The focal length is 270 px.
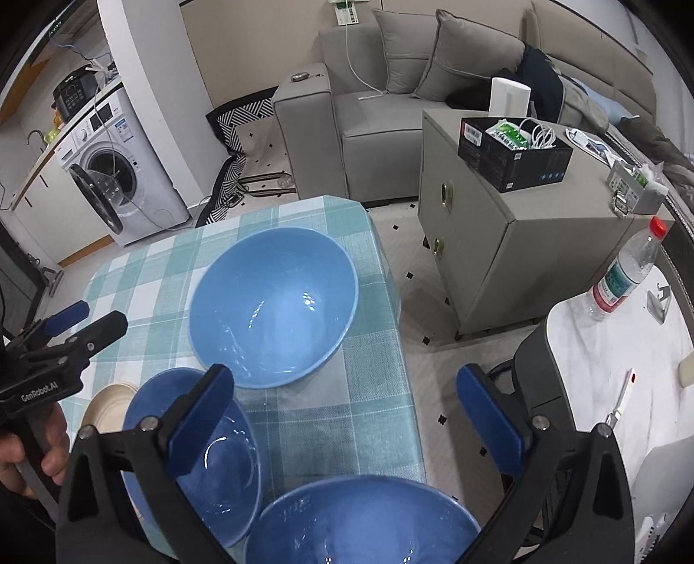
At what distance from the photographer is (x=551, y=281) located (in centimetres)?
42.2

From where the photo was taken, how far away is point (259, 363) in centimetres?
25.5

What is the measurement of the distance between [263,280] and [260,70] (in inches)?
57.58

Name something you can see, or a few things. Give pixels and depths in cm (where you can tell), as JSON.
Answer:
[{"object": "water bottle", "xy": [625, 269]}, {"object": "white side table", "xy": [616, 347]}, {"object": "grey cabinet", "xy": [512, 243], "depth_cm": 33.2}, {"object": "plate", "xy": [106, 406]}]

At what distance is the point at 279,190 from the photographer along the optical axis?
1223 millimetres

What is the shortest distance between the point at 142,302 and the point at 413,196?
0.98 metres

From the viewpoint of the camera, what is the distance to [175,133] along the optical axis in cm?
86.5

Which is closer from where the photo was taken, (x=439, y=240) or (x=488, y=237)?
(x=488, y=237)

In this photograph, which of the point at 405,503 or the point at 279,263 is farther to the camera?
the point at 279,263

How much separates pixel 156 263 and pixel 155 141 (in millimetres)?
885

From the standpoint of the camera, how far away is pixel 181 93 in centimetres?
84.3

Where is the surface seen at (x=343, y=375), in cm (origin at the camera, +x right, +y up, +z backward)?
(-0.2, -9.1, -26.5)

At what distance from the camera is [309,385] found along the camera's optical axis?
26.4cm

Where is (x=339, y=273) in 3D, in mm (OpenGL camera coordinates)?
(-5, 14, -249)

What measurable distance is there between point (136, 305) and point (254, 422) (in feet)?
1.04

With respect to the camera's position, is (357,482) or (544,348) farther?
(544,348)

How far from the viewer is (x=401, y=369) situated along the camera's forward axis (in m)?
0.26

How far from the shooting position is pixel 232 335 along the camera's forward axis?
10.28 inches
